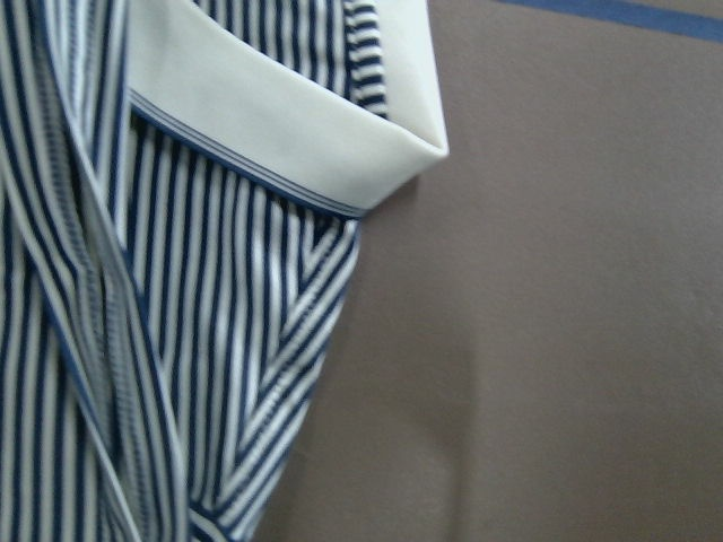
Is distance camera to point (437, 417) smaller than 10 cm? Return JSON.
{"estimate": false}
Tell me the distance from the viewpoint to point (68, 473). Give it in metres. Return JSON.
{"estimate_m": 0.171}
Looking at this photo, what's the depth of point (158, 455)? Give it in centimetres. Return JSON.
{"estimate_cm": 17.4}
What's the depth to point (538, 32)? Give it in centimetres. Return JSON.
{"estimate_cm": 20.8}
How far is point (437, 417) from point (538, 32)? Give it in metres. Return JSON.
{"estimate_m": 0.156}
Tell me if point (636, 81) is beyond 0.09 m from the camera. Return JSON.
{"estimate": true}
